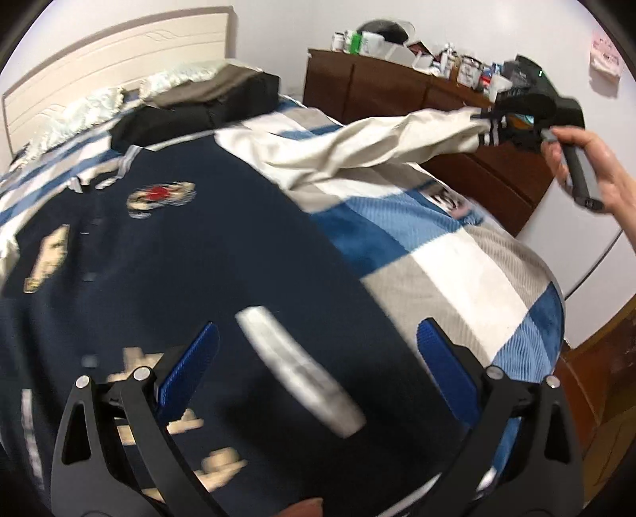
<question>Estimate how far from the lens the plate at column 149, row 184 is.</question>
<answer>I don't see any plate in this image.</answer>
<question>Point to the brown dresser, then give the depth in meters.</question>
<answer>column 398, row 92, 0.724 m</answer>
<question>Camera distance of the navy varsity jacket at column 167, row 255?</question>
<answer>The scene depth at the navy varsity jacket at column 167, row 255 is 0.238 m.</answer>
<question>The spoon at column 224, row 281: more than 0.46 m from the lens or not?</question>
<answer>I don't see the spoon anywhere in the frame.</answer>
